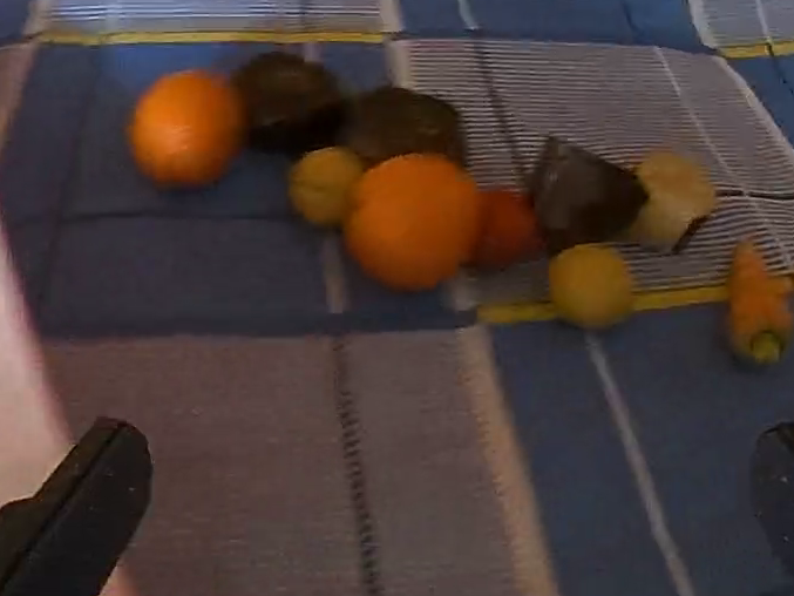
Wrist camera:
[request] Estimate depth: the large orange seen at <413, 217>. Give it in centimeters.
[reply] Depth: 20.7 centimeters.
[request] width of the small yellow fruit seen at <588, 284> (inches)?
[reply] 1.0 inches wide.
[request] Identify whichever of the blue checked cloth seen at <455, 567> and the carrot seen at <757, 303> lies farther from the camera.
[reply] The carrot is the farther one.
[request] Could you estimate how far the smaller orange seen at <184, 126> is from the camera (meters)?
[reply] About 0.221 meters from the camera.
